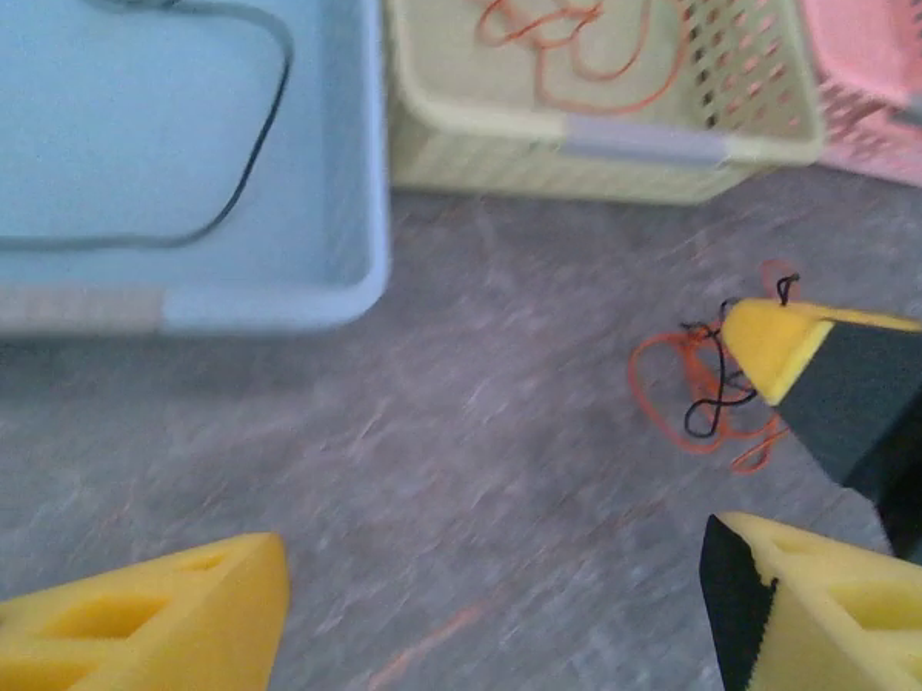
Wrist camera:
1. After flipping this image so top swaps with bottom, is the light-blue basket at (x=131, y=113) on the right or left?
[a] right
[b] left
b
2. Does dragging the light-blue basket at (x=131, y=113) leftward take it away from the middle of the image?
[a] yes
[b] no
a
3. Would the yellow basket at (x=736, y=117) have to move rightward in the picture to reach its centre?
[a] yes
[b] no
b
